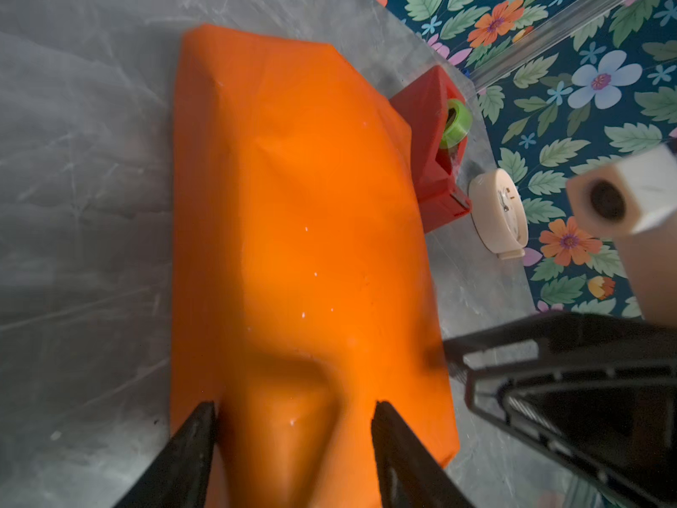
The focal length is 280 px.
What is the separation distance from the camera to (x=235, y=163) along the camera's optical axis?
105 mm

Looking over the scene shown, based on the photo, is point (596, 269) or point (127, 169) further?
point (596, 269)

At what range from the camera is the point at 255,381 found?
88mm

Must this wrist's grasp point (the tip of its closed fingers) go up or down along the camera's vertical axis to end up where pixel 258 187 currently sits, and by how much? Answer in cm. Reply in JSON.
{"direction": "up", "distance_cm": 7.6}

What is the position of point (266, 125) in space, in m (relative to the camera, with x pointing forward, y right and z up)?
(0.117, -0.031, 0.051)

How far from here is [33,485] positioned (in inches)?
3.61

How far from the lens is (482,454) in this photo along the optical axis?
33.8 centimetres

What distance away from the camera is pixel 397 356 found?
142 mm

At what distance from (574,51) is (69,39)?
30.91 inches

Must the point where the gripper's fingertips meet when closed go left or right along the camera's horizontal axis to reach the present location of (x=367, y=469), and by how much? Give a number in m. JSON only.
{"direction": "right", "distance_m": 0.025}

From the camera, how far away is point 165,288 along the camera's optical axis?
0.140 m

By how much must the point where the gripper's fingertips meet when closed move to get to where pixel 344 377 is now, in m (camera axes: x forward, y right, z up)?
(0.020, 0.016, 0.007)

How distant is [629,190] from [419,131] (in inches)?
7.27

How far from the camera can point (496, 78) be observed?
26.56 inches

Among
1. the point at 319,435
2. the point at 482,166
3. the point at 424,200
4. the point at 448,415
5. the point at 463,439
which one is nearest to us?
the point at 319,435

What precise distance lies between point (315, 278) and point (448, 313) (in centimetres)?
28.3

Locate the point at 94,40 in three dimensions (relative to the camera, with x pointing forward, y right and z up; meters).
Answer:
(0.140, -0.134, 0.111)

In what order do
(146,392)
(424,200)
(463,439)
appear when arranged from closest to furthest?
(146,392) → (424,200) → (463,439)

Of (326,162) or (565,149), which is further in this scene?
(565,149)

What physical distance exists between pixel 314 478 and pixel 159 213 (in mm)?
139

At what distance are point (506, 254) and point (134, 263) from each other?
52.7cm

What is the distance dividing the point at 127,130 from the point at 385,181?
0.481 feet

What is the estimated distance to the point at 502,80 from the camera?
0.677 meters

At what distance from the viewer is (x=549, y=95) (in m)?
0.629

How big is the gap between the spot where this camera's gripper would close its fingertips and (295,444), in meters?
0.006

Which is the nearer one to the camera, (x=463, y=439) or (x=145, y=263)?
(x=145, y=263)

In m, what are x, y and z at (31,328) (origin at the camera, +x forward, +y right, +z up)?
(0.100, -0.127, -0.029)
